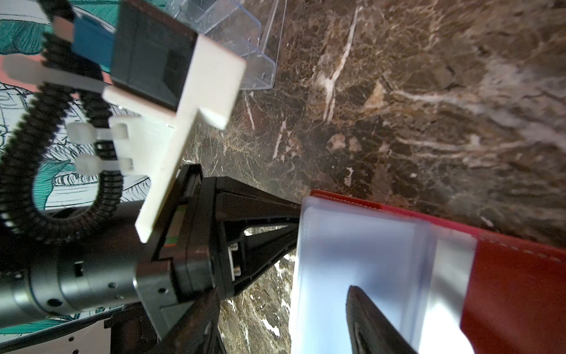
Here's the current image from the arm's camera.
Tell me the distance from the viewpoint to the surface at [396, 299]. Tell me briefly.
=> The surface at [396, 299] is at a depth of 102 mm.
Tell me the distance from the viewpoint to the surface at [311, 168]. Tell me briefly.
=> The surface at [311, 168] is at a depth of 168 mm.
Tell me the distance from the viewpoint to the surface at [79, 294]. Tell me briefly.
=> The surface at [79, 294] is at a depth of 98 mm.
